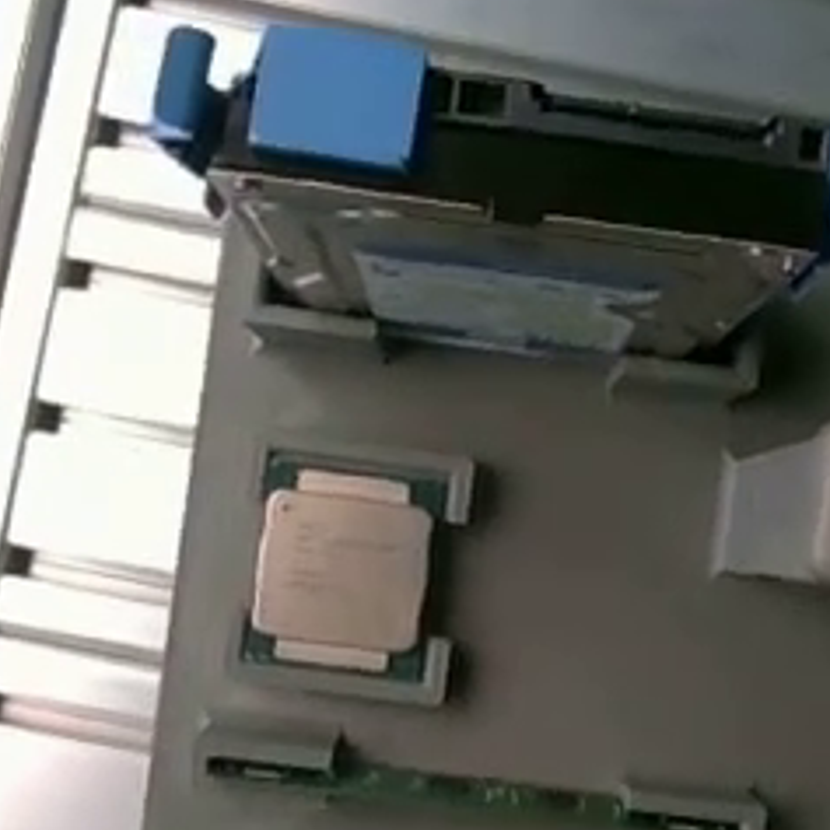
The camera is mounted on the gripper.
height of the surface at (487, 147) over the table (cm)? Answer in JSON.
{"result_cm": 16}
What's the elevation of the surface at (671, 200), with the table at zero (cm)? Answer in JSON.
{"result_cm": 16}
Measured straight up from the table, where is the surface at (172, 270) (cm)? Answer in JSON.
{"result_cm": 0}
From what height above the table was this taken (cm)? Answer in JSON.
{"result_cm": 38}
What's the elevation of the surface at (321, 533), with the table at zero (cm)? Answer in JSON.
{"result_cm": 2}
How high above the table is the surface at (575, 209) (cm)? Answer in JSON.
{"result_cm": 16}
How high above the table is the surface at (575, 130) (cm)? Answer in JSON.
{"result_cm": 16}
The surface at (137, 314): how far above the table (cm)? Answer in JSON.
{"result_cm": 0}
